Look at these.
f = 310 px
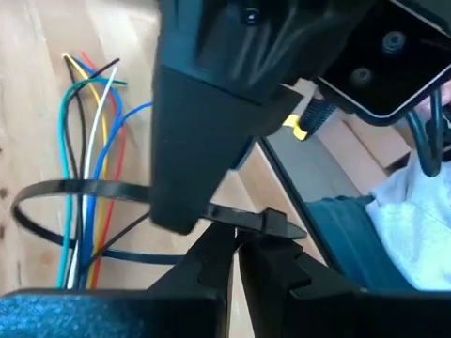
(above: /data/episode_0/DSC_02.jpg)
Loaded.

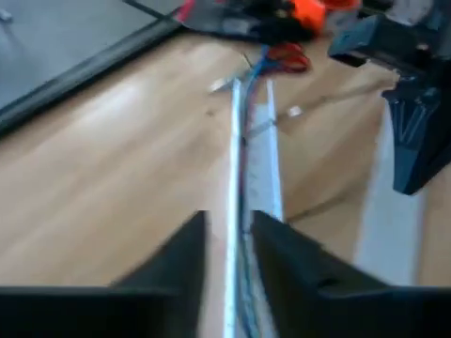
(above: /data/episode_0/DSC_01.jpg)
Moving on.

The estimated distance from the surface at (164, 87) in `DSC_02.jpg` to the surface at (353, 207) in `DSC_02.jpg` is 24 inches.
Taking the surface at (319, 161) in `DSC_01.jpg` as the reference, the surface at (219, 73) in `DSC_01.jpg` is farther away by 5 inches.
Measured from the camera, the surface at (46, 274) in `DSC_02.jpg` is 5 inches away.
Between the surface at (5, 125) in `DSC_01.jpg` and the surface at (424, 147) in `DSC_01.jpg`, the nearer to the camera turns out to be the surface at (424, 147) in `DSC_01.jpg`.
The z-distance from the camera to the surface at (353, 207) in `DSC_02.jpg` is 24 inches.
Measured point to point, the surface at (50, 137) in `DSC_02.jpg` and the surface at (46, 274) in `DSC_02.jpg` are 3 inches apart.
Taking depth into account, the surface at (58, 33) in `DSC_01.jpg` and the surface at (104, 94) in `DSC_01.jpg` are 89 inches apart.
